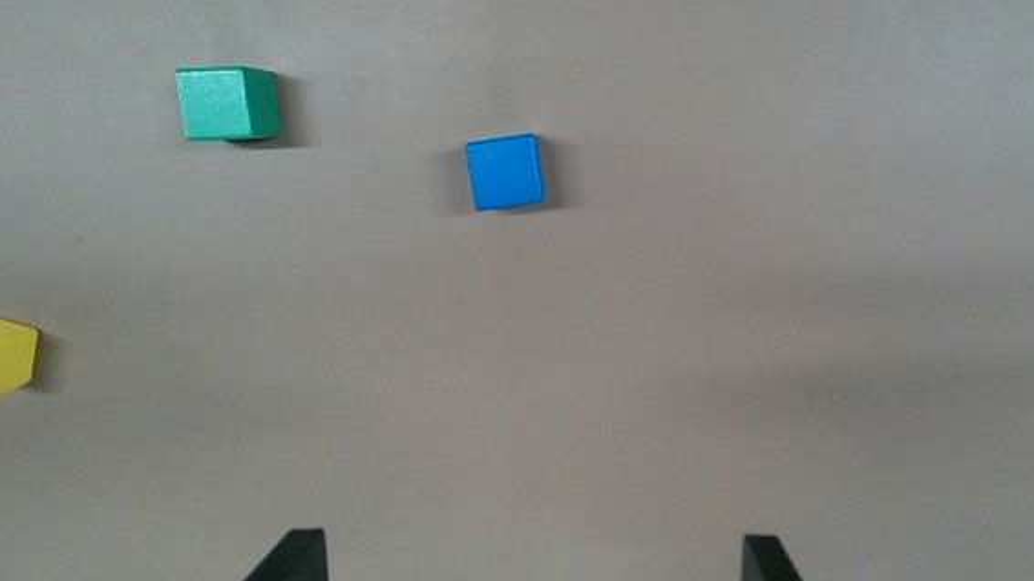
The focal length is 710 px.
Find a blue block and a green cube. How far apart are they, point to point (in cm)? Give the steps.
Blue block: at (501, 163), depth ~ 50.3 cm
Green cube: at (229, 99), depth ~ 49.3 cm
Offset in the image plane ~ 19.5 cm
Depth offset = 50.3 - 49.3 = 1.0 cm
Straight-line distance = sqrt(offset in the image plane**2 + depth offset**2) = sqrt(19.5**2 + 1.0**2) = 19.5 cm
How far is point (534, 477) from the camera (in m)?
0.61
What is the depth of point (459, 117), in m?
0.54
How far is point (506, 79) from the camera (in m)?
0.54
